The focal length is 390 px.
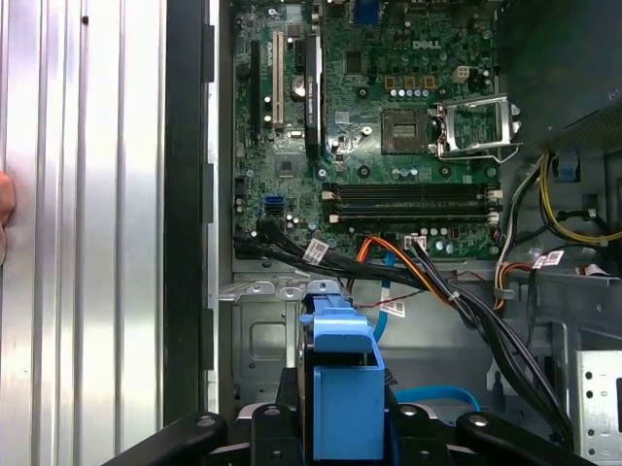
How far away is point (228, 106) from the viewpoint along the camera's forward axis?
352 mm

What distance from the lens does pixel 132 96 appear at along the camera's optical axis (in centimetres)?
38.3

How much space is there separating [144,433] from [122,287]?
141 millimetres

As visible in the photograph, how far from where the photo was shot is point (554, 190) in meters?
0.365

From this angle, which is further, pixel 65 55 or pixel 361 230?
pixel 65 55

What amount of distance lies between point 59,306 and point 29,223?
0.087m

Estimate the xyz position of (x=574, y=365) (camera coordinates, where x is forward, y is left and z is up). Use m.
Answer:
(0.207, -0.144, -0.069)

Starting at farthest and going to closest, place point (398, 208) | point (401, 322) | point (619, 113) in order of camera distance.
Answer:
1. point (401, 322)
2. point (398, 208)
3. point (619, 113)

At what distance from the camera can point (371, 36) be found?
36.3cm

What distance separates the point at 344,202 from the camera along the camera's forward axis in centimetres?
34.5

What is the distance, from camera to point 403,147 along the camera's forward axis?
35.6 cm

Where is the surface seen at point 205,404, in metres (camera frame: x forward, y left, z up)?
(0.198, 0.054, -0.086)

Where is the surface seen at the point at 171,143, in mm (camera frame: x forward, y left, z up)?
(199, 71, 50)

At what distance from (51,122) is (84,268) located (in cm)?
15.1

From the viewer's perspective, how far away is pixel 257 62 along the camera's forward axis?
14.10 inches

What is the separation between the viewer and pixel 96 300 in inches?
14.64

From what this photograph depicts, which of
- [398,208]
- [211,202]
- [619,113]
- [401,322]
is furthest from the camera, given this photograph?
[401,322]

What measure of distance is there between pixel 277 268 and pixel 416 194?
0.471ft

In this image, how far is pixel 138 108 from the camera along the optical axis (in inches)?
15.05

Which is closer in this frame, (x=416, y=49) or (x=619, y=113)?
(x=619, y=113)

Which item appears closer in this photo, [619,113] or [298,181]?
[619,113]

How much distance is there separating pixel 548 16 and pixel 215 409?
0.360 meters

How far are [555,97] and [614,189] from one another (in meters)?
0.137
